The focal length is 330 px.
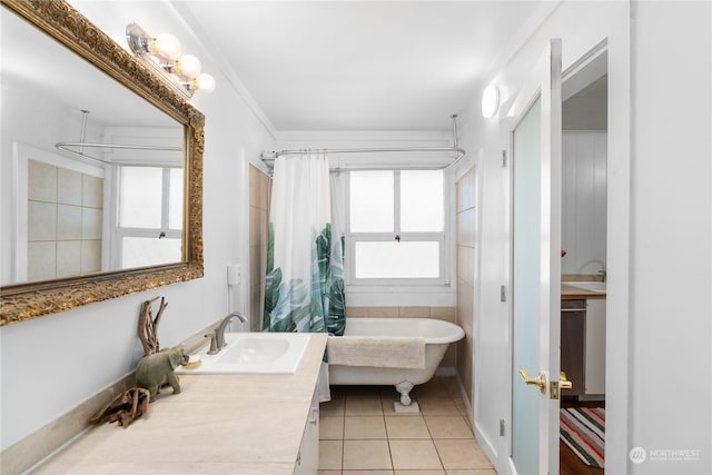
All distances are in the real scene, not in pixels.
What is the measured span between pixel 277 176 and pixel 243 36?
1112 mm

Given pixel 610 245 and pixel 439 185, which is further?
pixel 439 185

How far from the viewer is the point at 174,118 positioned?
4.58 feet

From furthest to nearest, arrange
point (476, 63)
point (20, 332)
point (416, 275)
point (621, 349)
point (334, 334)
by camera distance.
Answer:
point (416, 275)
point (334, 334)
point (476, 63)
point (621, 349)
point (20, 332)

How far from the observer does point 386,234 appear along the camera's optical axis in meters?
3.36

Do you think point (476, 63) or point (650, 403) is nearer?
point (650, 403)

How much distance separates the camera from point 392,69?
205 cm

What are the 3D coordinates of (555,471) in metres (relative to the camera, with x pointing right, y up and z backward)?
(0.58, -0.68, -0.96)

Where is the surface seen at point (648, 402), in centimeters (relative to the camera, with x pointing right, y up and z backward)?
(79, -44, -89)

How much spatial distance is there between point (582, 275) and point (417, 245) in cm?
154

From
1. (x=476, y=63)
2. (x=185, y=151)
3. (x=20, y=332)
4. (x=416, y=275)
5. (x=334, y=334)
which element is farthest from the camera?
(x=416, y=275)

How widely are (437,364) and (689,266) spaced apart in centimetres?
205

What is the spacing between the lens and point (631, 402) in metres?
0.94

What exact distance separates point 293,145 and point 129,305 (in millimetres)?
2432

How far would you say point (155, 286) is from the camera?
1.24 meters

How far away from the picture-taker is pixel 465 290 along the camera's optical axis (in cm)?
282

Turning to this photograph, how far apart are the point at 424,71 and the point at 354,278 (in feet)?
6.49

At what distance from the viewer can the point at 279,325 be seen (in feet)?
8.20

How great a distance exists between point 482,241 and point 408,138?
1.50m

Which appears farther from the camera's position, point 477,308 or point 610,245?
point 477,308

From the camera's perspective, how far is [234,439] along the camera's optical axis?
2.97ft

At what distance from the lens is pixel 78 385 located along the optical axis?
970 millimetres

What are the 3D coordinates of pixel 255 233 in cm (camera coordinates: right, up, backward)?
(-81, 4, -266)
